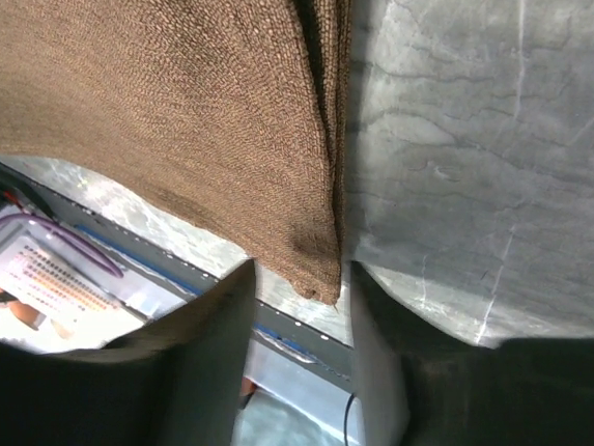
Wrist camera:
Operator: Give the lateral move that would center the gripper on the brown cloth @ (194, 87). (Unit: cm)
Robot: Left 2.9 cm.
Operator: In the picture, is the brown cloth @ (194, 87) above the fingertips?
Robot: Yep.
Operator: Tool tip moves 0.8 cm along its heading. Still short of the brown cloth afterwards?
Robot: Yep.
